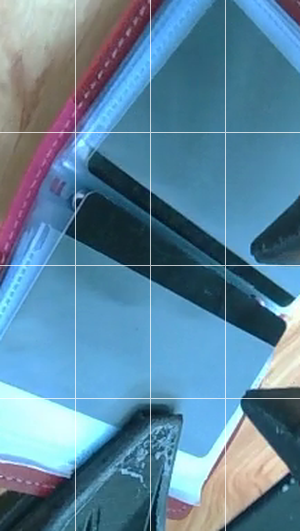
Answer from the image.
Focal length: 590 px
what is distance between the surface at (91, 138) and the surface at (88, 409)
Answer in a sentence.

The estimated distance from the surface at (88, 409) to the surface at (91, 138) is 7.4 centimeters.

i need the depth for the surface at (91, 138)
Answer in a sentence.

Measured from the camera, the surface at (91, 138) is 15.0 centimeters away.

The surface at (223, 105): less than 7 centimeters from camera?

no

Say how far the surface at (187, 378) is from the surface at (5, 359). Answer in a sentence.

Measured in 3D, the distance from the surface at (187, 378) to the surface at (5, 359) is 5.6 centimeters.

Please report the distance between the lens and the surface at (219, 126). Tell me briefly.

The camera depth at the surface at (219, 126) is 15.6 centimeters.

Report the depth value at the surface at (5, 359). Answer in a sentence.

Seen from the camera, the surface at (5, 359) lies at a depth of 15.1 centimeters.

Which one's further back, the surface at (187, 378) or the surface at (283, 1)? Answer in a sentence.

Between the surface at (187, 378) and the surface at (283, 1), the greater distance from the camera belongs to the surface at (187, 378).

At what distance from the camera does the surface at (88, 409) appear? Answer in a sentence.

From the viewpoint of this photo, the surface at (88, 409) is 16.7 centimeters away.

